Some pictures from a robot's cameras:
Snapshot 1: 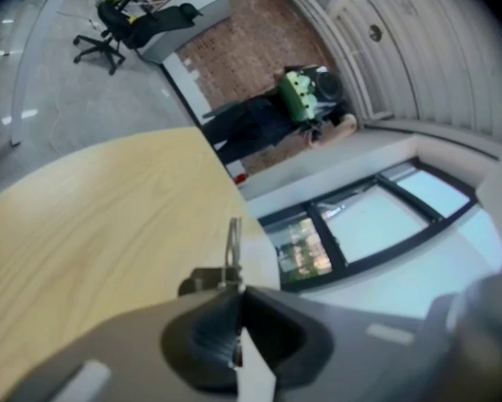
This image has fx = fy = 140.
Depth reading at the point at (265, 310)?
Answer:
7.4 cm
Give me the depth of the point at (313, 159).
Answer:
181.3 cm
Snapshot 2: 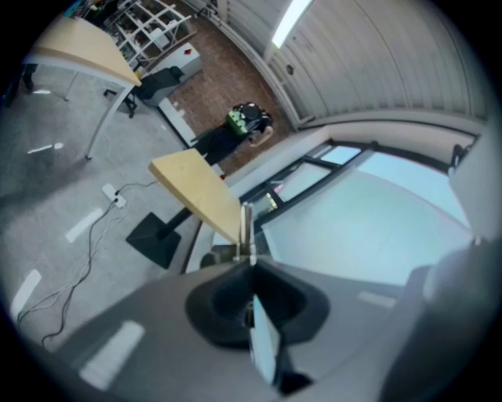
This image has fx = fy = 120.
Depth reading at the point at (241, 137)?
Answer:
138.0 cm
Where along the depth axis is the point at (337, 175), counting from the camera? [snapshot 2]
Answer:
114.9 cm
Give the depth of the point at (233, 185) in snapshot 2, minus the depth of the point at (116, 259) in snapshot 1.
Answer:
199.6 cm
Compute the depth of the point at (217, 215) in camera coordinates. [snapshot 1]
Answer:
32.4 cm
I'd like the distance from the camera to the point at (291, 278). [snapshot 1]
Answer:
103.8 cm
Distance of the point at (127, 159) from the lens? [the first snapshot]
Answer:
15.1 cm
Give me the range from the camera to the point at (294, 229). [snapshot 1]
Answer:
155.5 cm
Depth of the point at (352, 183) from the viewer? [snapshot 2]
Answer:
102.6 cm
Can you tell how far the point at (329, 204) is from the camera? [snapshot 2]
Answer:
104.7 cm
